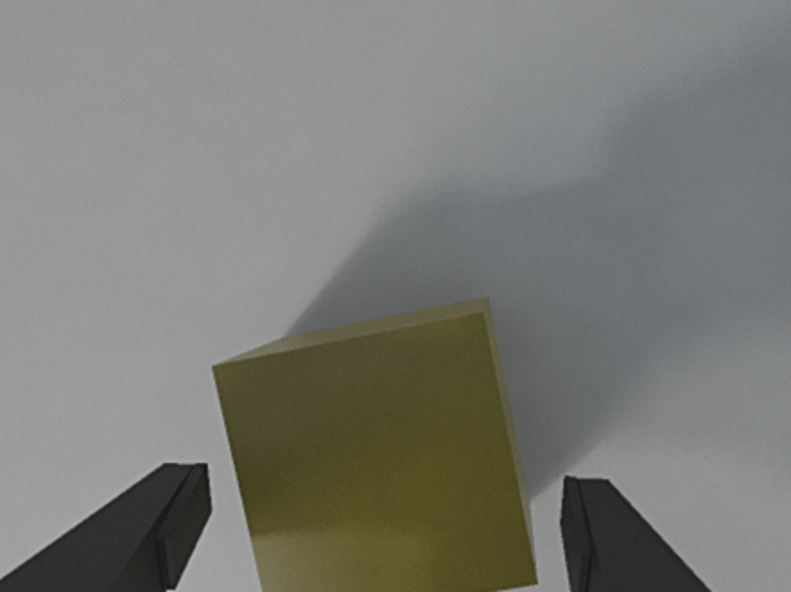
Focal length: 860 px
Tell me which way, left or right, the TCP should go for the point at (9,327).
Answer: left
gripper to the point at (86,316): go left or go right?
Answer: I'd say left.
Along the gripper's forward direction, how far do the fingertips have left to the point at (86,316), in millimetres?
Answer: About 39 millimetres along the axis.
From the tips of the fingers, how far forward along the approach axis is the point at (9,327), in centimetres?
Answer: 3.9 centimetres.
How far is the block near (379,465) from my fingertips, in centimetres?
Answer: I estimate 0.8 centimetres.
